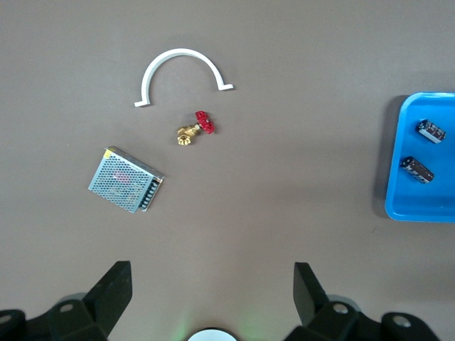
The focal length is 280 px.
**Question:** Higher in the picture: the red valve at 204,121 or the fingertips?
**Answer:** the red valve at 204,121

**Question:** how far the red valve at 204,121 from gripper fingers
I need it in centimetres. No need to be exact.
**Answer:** 41 cm

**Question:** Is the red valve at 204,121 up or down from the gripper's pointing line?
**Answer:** up

